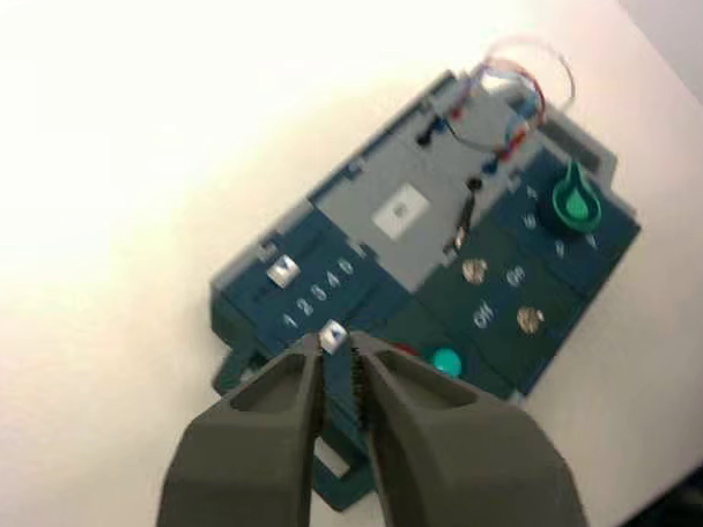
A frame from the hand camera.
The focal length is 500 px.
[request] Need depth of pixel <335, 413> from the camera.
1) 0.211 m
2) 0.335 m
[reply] 2) 0.335 m
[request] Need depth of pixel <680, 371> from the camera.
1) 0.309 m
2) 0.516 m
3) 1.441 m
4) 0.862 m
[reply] 2) 0.516 m
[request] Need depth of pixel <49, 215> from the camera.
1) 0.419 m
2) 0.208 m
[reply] 1) 0.419 m
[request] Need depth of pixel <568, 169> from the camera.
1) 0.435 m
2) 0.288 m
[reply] 1) 0.435 m
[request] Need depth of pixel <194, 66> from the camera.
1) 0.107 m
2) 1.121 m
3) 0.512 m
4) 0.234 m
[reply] 3) 0.512 m
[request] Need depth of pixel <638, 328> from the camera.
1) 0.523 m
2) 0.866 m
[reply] 1) 0.523 m
